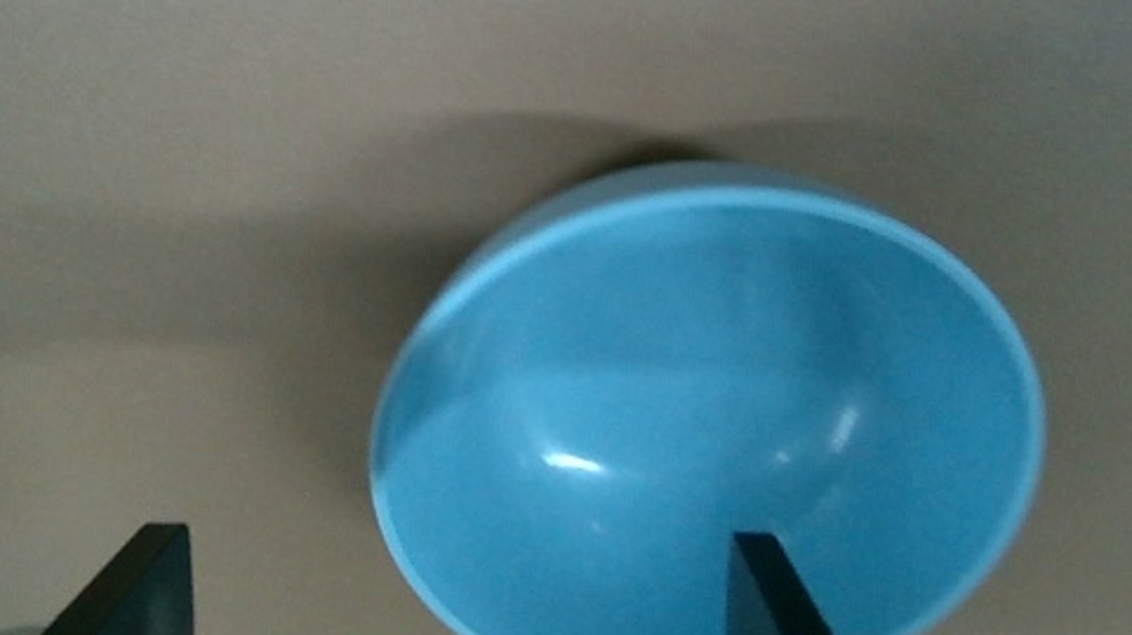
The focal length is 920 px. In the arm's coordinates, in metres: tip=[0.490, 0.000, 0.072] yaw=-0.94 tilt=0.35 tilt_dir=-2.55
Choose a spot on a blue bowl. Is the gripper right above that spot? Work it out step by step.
Blue bowl: at (714, 426)
Going straight down, the gripper lands at: (478, 376)
Gap right in the picture: about 0.061 m
Gap up in the picture: about -0.022 m
Picture right, in the arm's axes = (cos(yaw), sin(yaw)) = (cos(-0.94), sin(-0.94)) = (0.590, -0.808)
Picture up, in the arm's axes = (-sin(yaw), cos(yaw)) = (0.808, 0.590)
Move = gap right * picture right + gap up * picture up = 0.061 * (0.590, -0.808) + (-0.022) * (0.808, 0.590) = (0.018, -0.062) m
Goal = tip + move = (0.490, 0.000) + (0.018, -0.062) = (0.508, -0.062) m
Distance to move = sqrt(0.018^2 + (-0.062)^2) = 0.065 m
Lined up (within 0.02 m)? 0.065 >= 0.02, so no
